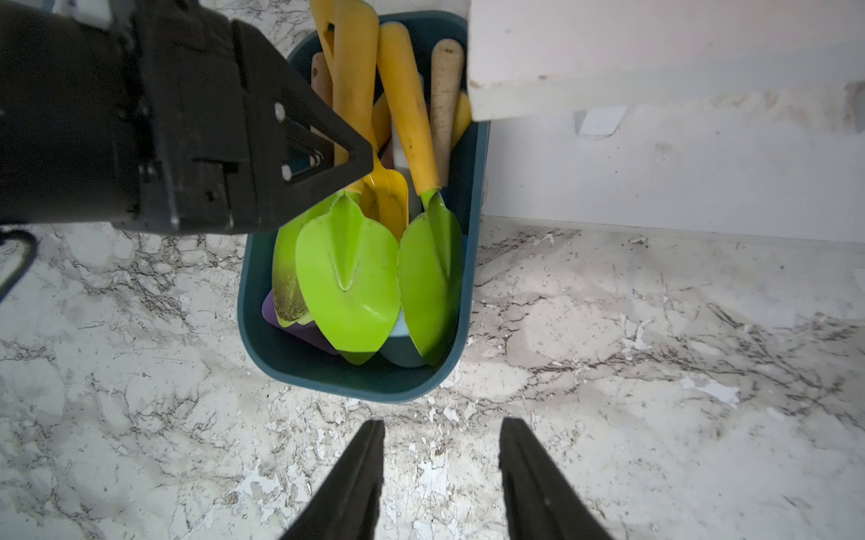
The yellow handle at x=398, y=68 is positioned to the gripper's left.
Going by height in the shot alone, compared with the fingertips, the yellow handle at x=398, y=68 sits higher.
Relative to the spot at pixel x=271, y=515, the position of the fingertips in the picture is higher.
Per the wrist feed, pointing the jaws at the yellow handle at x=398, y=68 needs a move up.
